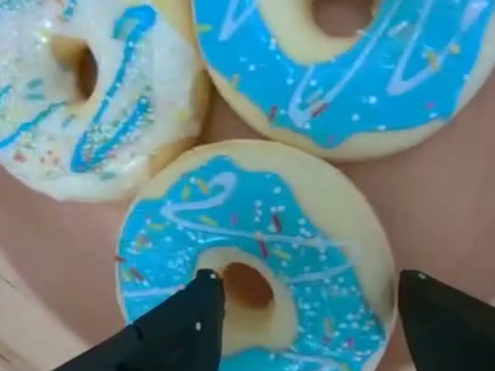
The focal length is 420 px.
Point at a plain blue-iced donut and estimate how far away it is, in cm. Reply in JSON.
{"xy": [356, 47], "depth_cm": 10.1}
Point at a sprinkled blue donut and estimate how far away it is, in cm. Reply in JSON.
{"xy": [252, 289], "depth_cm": 11.5}
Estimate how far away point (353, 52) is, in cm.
10.1
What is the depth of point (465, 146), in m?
0.118
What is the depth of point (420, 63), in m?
0.099
